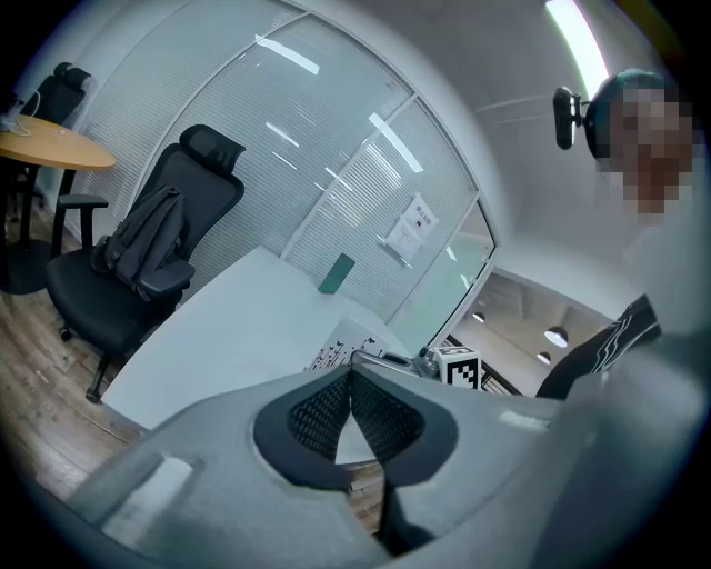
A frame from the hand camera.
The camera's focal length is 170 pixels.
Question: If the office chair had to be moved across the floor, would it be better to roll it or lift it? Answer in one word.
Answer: Roll

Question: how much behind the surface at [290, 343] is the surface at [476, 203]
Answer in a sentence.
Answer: The camera's distance to the surface at [476, 203] is greater than its distance to the surface at [290, 343] by 107.5 cm.

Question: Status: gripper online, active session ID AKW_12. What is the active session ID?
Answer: The active session ID is AKW_12.

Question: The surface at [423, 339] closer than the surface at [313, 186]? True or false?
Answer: false

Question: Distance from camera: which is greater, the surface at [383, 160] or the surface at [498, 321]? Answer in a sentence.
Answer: Between the surface at [383, 160] and the surface at [498, 321], the object deeper in the scene is the surface at [498, 321].

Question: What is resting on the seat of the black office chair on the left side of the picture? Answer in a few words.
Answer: A dark backpack

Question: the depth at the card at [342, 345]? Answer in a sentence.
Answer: The distance from the camera to the card at [342, 345] is 25.1 cm.

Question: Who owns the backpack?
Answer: I can't tell from the photo who owns the backpack.

